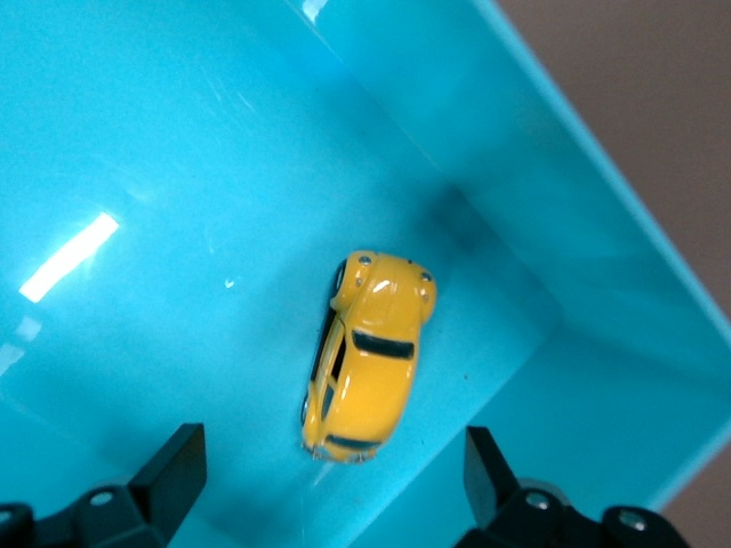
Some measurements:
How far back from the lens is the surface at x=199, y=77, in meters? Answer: around 0.193 m
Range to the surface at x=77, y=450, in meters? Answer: around 0.210 m
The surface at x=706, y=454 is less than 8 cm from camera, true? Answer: no
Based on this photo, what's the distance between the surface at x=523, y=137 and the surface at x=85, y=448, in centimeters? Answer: around 24.1 cm
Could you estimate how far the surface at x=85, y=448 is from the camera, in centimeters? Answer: around 21.3 cm
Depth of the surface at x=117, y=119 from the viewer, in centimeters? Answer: around 18.9 cm
